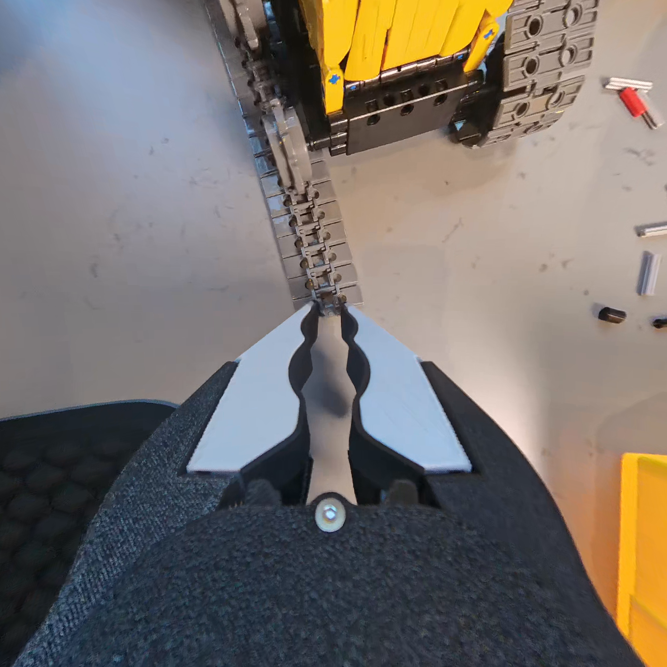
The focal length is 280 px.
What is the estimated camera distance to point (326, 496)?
0.145 m

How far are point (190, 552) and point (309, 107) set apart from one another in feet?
0.549

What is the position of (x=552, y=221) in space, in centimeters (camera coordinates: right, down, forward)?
(12.4, -6.3, 15.9)

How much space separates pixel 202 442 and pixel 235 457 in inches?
0.40

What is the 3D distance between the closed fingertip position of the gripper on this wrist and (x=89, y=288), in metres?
0.139

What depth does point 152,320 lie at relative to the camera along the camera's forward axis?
15.8 cm

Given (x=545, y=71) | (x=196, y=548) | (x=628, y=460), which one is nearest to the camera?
(x=196, y=548)

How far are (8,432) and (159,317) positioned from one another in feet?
0.299

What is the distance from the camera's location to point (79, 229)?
16.0cm

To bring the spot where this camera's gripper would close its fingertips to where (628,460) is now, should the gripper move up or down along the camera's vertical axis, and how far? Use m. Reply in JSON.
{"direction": "down", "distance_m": 0.082}

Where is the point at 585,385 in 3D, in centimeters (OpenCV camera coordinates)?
(14.0, 2.9, 15.6)

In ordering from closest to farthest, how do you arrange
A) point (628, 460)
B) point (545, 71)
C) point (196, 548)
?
point (196, 548), point (545, 71), point (628, 460)

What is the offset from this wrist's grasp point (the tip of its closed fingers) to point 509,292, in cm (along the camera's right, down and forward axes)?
(9.9, -0.9, 0.5)

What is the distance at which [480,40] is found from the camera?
0.115 meters

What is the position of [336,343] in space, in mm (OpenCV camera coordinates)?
(2, 5, 158)

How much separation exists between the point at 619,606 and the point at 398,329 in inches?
7.28

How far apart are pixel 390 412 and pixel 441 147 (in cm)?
16.0

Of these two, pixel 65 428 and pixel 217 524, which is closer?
pixel 217 524

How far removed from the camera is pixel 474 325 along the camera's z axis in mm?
157

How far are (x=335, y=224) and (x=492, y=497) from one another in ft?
0.465

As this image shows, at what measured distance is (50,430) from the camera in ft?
0.462

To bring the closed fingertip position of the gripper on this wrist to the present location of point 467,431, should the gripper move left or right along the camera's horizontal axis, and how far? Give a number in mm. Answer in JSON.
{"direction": "right", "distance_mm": 34}

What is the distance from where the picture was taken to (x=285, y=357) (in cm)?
9.6

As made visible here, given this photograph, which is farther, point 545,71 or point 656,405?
point 656,405

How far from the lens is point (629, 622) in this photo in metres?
0.127

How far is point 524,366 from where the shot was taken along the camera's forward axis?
156 mm

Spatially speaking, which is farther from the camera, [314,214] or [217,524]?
[314,214]
